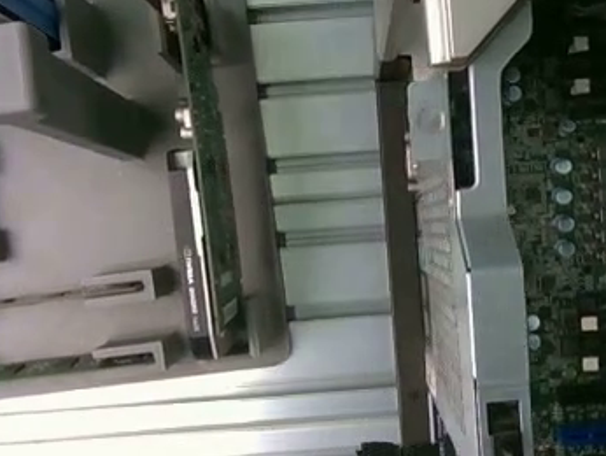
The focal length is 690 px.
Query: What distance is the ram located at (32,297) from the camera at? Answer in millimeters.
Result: 370 mm
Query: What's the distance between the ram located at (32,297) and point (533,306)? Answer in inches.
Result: 10.2 in
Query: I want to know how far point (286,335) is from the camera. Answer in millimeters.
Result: 365 mm
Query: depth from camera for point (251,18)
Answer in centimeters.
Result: 37.5 cm
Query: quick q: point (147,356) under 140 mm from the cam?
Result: no
